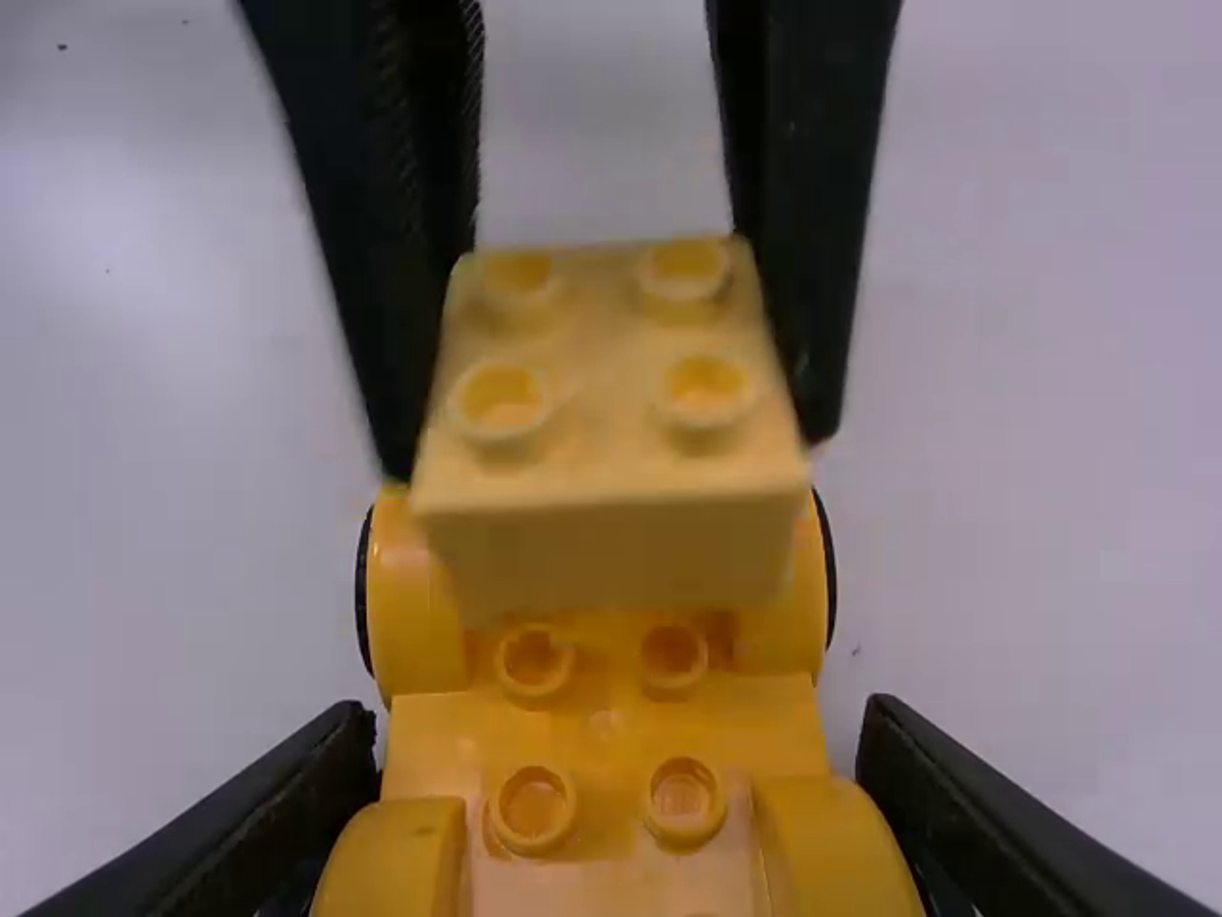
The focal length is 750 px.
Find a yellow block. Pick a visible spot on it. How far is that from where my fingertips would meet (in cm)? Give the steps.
Where the fingertips would meet: pixel (618, 742), depth ~ 9.5 cm
Yellow block: pixel (613, 459), depth ~ 6.5 cm
Ahead = object depth - fingertip depth = 6.5 - 9.5 = -3.0 cm
Right of the fingertips ~ -0.1 cm
Down from the fingertips ~ -3.5 cm
Total distance = sqrt(ahead**2 + right**2 + down**2) = sqrt((-3.0)**2 + (-0.1)**2 + (-3.5)**2) = 4.6 cm
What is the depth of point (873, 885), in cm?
6.7
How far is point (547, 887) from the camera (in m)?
0.075
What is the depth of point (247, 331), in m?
0.161
